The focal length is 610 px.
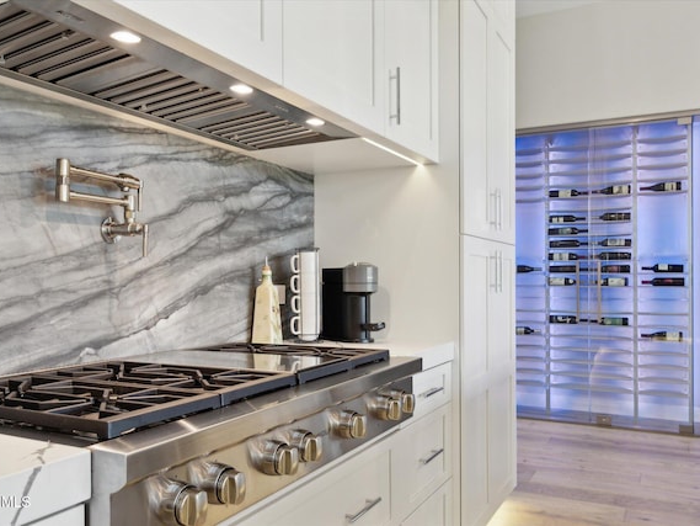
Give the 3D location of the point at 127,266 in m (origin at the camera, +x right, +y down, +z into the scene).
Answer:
(-0.60, 0.01, 1.64)

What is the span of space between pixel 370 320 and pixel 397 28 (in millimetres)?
1071

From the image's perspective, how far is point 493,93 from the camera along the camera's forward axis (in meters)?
2.77

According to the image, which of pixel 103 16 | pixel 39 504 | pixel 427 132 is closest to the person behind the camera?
pixel 39 504

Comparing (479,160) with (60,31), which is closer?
(60,31)

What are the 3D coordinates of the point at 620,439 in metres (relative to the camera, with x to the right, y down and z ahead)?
(1.86, 1.21, 4.24)

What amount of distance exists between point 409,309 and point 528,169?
292 centimetres

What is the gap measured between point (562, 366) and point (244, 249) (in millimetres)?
3379

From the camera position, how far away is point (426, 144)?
2214 mm

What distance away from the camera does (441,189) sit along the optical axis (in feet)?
7.60

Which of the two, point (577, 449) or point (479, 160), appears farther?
point (577, 449)

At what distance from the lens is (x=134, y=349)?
5.42 ft

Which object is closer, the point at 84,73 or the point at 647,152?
the point at 84,73

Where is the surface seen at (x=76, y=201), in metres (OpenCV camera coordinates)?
(-0.67, -0.15, 1.48)

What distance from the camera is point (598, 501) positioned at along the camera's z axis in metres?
3.08

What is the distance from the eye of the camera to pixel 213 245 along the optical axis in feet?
6.47

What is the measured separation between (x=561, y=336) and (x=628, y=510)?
1.87m

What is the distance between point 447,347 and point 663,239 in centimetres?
301

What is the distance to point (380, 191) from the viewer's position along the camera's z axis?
2.43m

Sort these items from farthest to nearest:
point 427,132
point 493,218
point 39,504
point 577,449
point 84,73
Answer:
point 577,449
point 493,218
point 427,132
point 84,73
point 39,504

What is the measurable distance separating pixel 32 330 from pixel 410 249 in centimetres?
140

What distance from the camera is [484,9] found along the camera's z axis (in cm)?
260

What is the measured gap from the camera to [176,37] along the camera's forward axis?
3.65 feet
